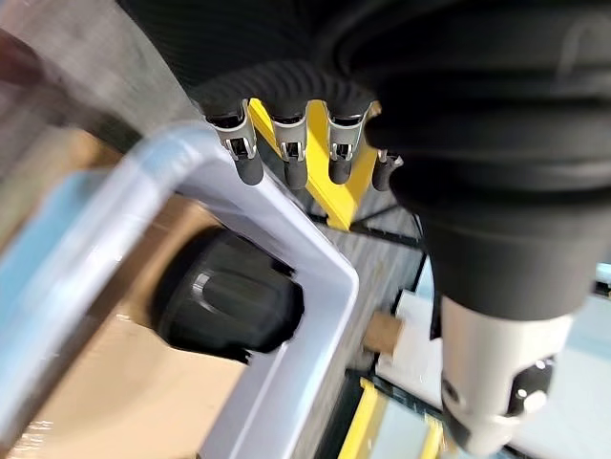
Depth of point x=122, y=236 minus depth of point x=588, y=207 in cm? 16.1 cm.
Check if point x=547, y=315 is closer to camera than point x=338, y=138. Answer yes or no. Yes.
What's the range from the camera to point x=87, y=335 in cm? 27.1 cm.
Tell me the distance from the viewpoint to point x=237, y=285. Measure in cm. 33.8 cm.
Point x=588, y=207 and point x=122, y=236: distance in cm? 23.7 cm.
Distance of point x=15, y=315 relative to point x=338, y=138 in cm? 22.0 cm.
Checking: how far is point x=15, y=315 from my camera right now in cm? 18.3 cm.
